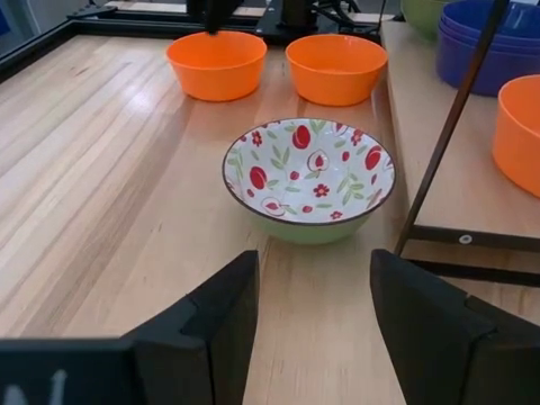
How should the thin black bar at pixel (489,33) be displaced, using the camera's left/right, up/down and forward/back directions, so that it sits where the blue bowl at pixel (534,27) is?
Answer: 168 millimetres right / 109 millimetres up / 215 millimetres forward
Say whether the thin black bar appears up or down from the patterned bowl at pixel (309,172) in the image.
Answer: up
The thin black bar is fixed in place; which horizontal direction should the patterned bowl at pixel (309,172) be shifted to reach it?
Answer: right
From where the camera sits, is the patterned bowl at pixel (309,172) farther or closer than the thin black bar?
Answer: farther
